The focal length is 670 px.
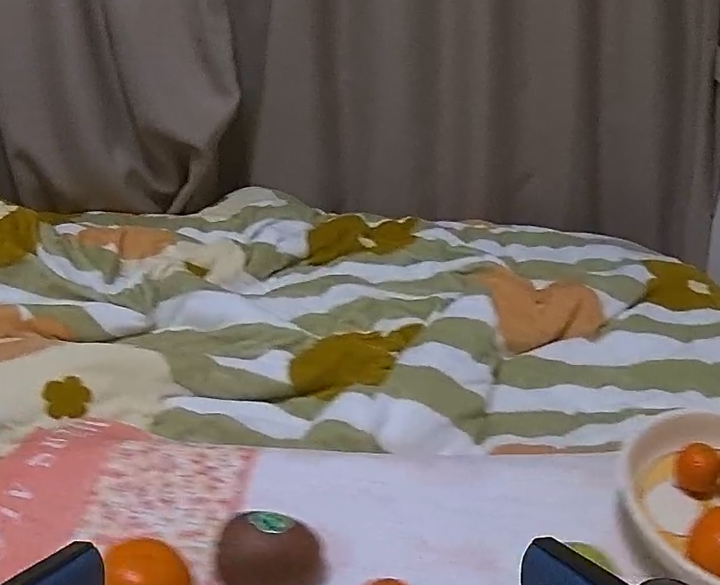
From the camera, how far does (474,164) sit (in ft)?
4.968

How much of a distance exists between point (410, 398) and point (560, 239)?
77.0cm

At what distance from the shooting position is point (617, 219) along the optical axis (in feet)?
5.228

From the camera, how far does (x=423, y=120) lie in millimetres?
1504

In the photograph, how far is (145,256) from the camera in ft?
3.816

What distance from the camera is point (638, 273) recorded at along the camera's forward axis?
1.189m

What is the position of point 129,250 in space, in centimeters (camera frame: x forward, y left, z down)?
(116.7, 41.6, -8.3)

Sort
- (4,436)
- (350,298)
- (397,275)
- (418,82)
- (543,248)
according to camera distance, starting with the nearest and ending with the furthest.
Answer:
(4,436) < (350,298) < (397,275) < (543,248) < (418,82)

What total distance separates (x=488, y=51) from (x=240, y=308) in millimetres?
814

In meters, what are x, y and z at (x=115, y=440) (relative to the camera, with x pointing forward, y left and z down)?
(0.490, 0.191, 0.113)

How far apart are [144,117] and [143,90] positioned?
0.199 ft

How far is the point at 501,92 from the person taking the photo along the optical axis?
1.451 metres

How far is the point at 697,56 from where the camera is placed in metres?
1.313

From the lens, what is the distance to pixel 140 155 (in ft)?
4.761

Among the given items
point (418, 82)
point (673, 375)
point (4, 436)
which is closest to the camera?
point (4, 436)

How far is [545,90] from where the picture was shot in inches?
56.84

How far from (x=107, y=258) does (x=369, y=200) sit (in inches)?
26.92

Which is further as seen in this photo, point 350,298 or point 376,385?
point 350,298

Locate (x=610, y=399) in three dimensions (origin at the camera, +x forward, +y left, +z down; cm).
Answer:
(87.1, -34.7, 13.8)

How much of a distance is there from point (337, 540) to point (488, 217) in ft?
4.156

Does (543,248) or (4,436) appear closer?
(4,436)

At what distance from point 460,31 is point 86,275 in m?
0.928

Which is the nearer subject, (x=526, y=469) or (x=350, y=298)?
(x=526, y=469)
